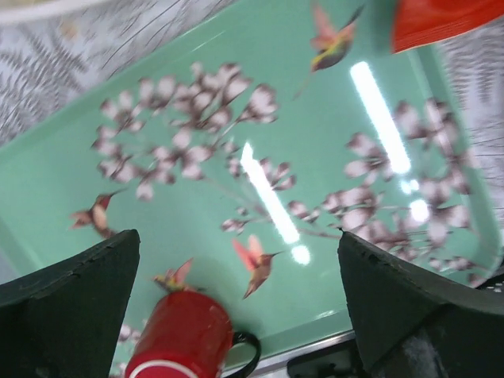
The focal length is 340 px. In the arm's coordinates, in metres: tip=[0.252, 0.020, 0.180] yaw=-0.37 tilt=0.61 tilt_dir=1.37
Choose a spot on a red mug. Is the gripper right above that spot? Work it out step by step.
Red mug: at (189, 337)
Where the gripper would land: (261, 166)
Error right in the image ≈ -0.058 m
Error up in the image ≈ -0.144 m
Image right, in the arm's axes = (cos(yaw), sin(yaw)) = (cos(-0.37), sin(-0.37)) = (0.932, -0.362)
Image up, in the arm's axes = (-sin(yaw), cos(yaw)) = (0.362, 0.932)
Move = error right × image right + error up × image up = -0.058 × (0.932, -0.362) + (-0.144) × (0.362, 0.932) = (-0.106, -0.113) m
Goal = tip + move = (0.252, 0.020) + (-0.106, -0.113) = (0.146, -0.093) m
Distance to move = √((-0.106)² + (-0.113)²) = 0.155 m
Lined up (within 0.02 m)? 0.155 ≥ 0.02, so no
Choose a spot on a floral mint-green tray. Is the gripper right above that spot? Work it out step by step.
Floral mint-green tray: at (248, 154)
Where the gripper would land: (261, 166)
Error right in the image ≈ -0.013 m
Error up in the image ≈ 0.010 m
Image right, in the arm's axes = (cos(yaw), sin(yaw)) = (cos(-0.37), sin(-0.37)) = (0.932, -0.362)
Image up, in the arm's axes = (-sin(yaw), cos(yaw)) = (0.362, 0.932)
Move = error right × image right + error up × image up = -0.013 × (0.932, -0.362) + 0.010 × (0.362, 0.932) = (-0.008, 0.014) m
Goal = tip + move = (0.252, 0.020) + (-0.008, 0.014) = (0.244, 0.034) m
Distance to move = √((-0.008)² + 0.014²) = 0.016 m
Lined up (within 0.02 m)? 0.016 < 0.02, so yes
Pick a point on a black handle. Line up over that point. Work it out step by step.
Black handle: at (240, 337)
Where the gripper would land: (261, 166)
Error right in the image ≈ -0.019 m
Error up in the image ≈ -0.181 m
Image right, in the arm's axes = (cos(yaw), sin(yaw)) = (cos(-0.37), sin(-0.37)) = (0.932, -0.362)
Image up, in the arm's axes = (-sin(yaw), cos(yaw)) = (0.362, 0.932)
Move = error right × image right + error up × image up = -0.019 × (0.932, -0.362) + (-0.181) × (0.362, 0.932) = (-0.083, -0.162) m
Goal = tip + move = (0.252, 0.020) + (-0.083, -0.162) = (0.169, -0.142) m
Distance to move = √((-0.083)² + (-0.162)²) = 0.182 m
Lined up before the move (within 0.02 m)? 0.182 ≥ 0.02, so no
